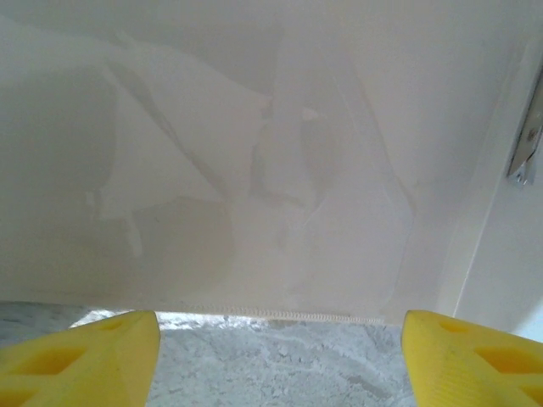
Input: From the viewpoint of this shot, is the small bright metal clip located at (526, 136) under 0.092 m away? (Y/N)
Output: N.
Input: How far from the camera would you say the spot at pixel (183, 151) is? I need it in m.
Output: 0.111 m.
Input: Is the camera closer to the spot at pixel (386, 264) than to the spot at pixel (461, 340)? (Y/N)
Output: N.
Input: Is it the spot at pixel (137, 205) or the spot at pixel (502, 132) that's farther from the camera?
Output: The spot at pixel (502, 132).
Input: How much distance separates the camera from the spot at pixel (211, 330)? I need it in m.
Output: 0.131 m.
Input: What is the depth value of the spot at pixel (169, 122)? I need it in m.
Output: 0.107 m.
